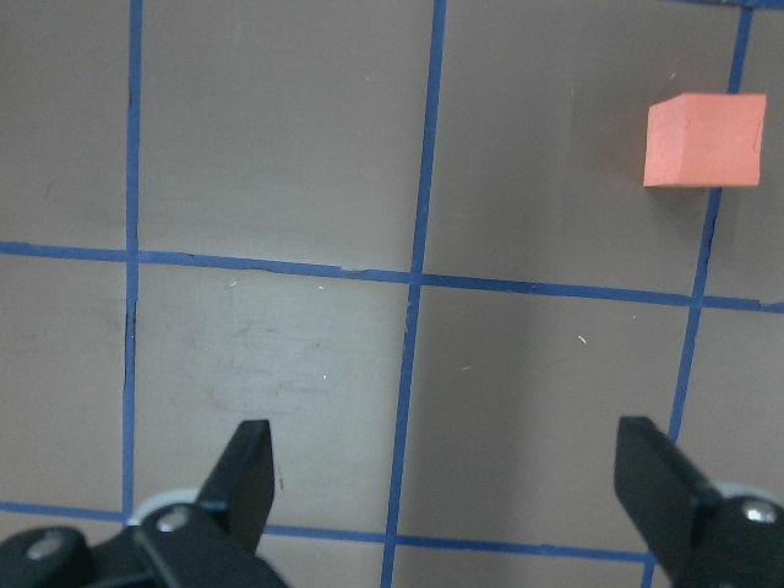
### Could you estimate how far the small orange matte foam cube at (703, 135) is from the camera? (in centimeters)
40.8 cm

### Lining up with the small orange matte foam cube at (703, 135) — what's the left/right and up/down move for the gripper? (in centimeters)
19.7 cm to the right, 9.7 cm up

